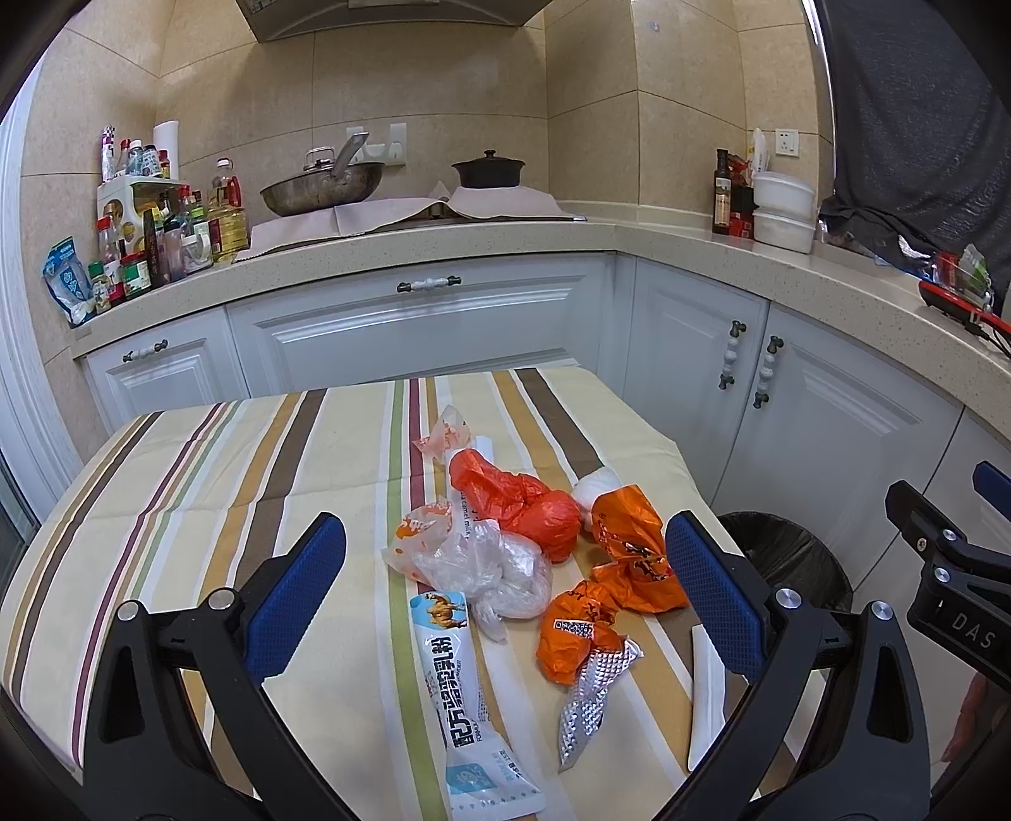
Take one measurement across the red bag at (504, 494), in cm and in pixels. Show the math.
Actual size ≈ 9.5 cm
Edges: (450, 462), (576, 537)
Size in pixels = √((576 − 450)² + (537 − 462)²) = 147 px
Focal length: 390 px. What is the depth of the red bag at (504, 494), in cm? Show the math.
Depth = focal length × actual size / size in pixels = 390 × 9.5 / 147 = 25.2 cm
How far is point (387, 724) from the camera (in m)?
0.15
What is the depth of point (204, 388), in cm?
58.2
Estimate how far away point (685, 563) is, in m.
0.10
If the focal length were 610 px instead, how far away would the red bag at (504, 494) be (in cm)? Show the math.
Depth = focal length × actual size / size in pixels = 610 × 9.5 / 147 = 39.4 cm
